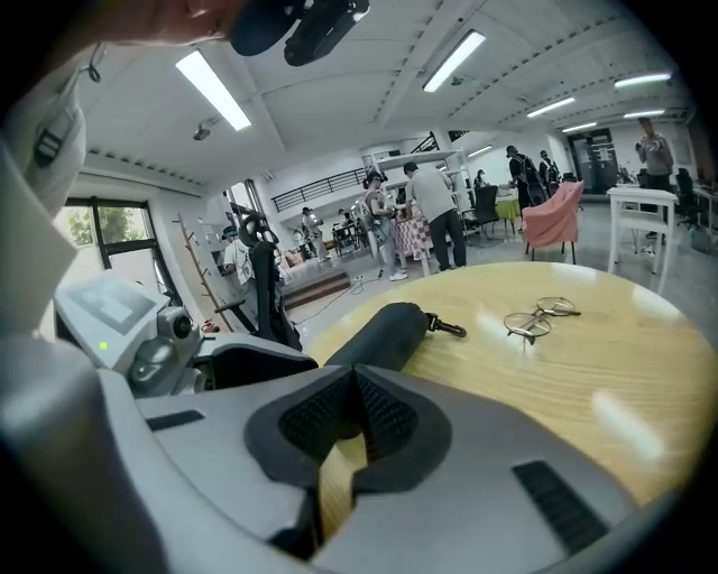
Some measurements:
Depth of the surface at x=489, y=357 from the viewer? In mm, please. approx. 145 mm
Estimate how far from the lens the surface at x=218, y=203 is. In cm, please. approx. 307.8 cm
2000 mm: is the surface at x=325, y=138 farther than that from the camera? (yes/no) yes
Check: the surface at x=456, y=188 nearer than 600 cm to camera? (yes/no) yes
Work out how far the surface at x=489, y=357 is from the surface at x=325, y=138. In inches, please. approx. 154.8 in
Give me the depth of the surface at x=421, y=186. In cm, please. approx. 173.0 cm
